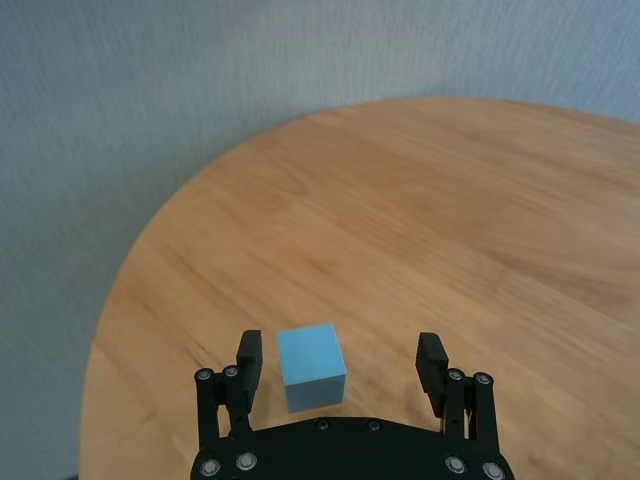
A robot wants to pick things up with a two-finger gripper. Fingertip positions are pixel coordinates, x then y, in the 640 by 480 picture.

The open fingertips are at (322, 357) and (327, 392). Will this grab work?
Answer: No

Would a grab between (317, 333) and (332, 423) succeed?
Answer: Yes

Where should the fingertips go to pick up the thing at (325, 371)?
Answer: [[261, 386], [358, 366]]

